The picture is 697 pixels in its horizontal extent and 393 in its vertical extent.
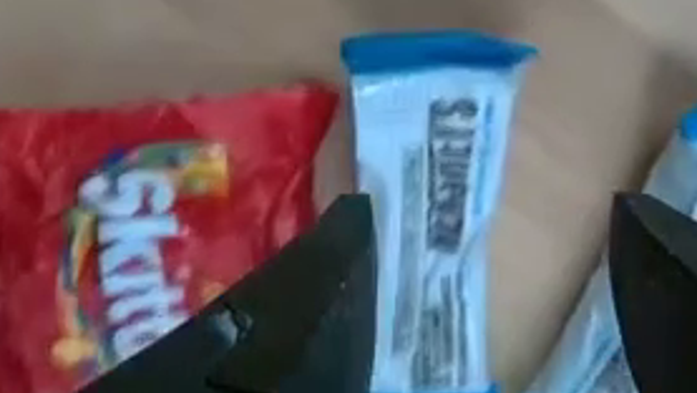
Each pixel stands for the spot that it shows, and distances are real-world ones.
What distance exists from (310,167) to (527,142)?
0.043 m

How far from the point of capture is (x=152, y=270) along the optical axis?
15.6 centimetres

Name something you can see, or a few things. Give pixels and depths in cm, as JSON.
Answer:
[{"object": "blue-and-white candy", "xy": [431, 235], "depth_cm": 15.5}]

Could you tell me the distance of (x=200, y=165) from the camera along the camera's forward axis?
147 millimetres

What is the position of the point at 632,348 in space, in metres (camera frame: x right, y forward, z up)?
(0.035, 0.099, -0.018)

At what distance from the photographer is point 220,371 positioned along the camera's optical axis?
2.53 inches

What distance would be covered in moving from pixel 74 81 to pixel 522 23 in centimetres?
8.2

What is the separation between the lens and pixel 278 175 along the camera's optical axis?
0.152 m

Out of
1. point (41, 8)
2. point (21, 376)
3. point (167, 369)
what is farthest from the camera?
point (21, 376)

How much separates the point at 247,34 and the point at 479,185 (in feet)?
0.165

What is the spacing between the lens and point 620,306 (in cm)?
10.5

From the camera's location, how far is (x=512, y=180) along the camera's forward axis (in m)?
0.163

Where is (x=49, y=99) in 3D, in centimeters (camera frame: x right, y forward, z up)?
(-5.4, 15.5, 1.8)

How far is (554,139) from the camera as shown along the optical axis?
15.9cm

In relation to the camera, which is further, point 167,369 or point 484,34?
point 484,34

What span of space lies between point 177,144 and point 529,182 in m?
0.069

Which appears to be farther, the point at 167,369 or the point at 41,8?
the point at 41,8

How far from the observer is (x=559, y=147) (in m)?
0.160
